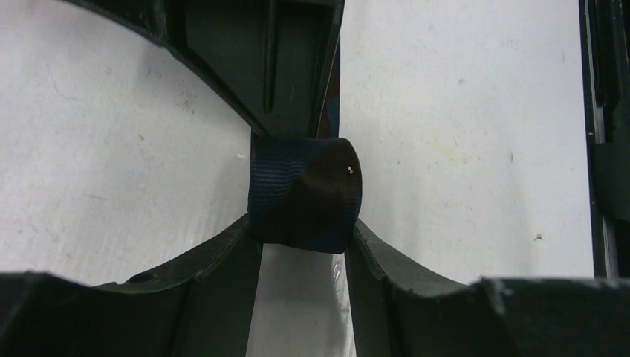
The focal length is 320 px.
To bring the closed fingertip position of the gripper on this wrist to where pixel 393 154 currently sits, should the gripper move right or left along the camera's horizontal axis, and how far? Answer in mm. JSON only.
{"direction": "right", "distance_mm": 52}

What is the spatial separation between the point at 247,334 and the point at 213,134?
0.333 ft

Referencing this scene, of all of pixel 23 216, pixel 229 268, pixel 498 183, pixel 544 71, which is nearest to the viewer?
pixel 229 268

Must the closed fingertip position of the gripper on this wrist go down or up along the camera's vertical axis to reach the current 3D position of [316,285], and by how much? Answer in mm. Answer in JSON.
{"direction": "down", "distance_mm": 34}

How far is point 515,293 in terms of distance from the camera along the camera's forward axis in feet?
0.105

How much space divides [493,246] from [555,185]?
63 mm

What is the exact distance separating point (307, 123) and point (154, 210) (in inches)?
3.38

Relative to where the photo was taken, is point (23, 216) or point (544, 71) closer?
point (23, 216)

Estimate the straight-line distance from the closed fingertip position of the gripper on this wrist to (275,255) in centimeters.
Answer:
2.6

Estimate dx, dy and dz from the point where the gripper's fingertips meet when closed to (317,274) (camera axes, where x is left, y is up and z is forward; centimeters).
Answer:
(-0.7, -2.9, 1.3)

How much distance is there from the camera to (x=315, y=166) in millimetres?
112

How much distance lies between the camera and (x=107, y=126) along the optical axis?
0.533ft

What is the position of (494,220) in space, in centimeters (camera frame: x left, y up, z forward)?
(-10.6, -2.2, 18.7)

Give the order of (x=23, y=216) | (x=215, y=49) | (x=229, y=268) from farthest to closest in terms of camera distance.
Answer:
(x=23, y=216), (x=215, y=49), (x=229, y=268)

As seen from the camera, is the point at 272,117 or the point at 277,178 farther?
the point at 272,117

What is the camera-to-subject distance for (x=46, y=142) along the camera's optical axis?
156 mm

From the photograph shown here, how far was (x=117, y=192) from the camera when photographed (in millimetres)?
155

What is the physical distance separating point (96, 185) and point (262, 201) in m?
0.098

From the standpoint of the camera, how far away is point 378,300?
6.6cm

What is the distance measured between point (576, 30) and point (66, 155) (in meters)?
0.344

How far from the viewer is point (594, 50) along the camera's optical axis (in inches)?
9.35

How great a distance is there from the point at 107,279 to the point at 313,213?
0.105m

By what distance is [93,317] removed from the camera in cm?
4.1

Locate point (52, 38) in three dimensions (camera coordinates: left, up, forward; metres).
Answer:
(0.139, 0.077, 0.169)

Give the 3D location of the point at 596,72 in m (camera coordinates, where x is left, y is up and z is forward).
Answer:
(-0.208, 0.080, 0.233)

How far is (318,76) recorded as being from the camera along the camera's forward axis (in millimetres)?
128

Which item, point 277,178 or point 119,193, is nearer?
point 277,178
